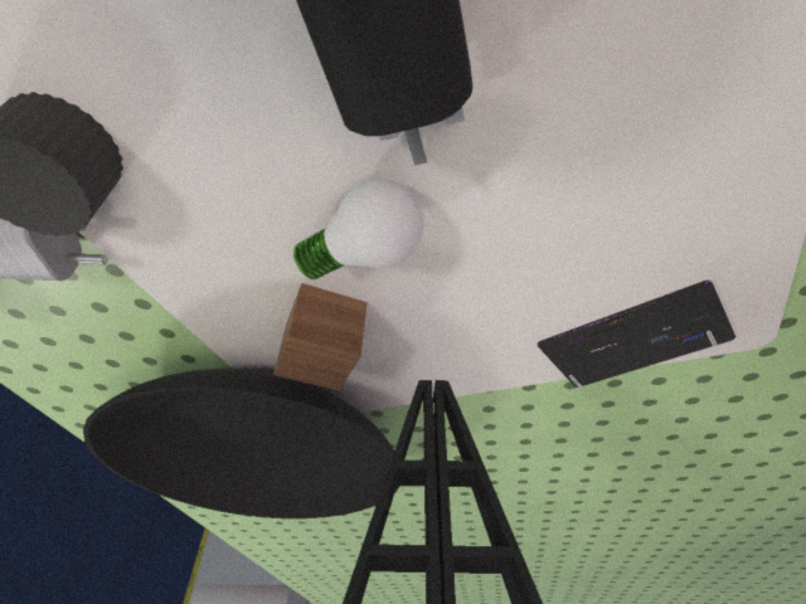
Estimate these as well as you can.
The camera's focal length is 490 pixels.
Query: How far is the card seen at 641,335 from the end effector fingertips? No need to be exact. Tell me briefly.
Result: The card seen at 641,335 is 16 centimetres away.
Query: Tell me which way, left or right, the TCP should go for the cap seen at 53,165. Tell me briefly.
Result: Hmm, left.
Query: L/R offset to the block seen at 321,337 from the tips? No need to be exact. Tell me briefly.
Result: Estimate: 5 centimetres to the left.
